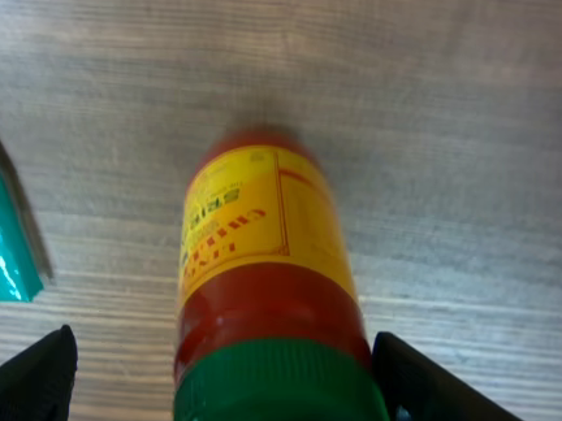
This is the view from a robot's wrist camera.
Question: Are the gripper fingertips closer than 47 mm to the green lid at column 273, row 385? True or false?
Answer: true

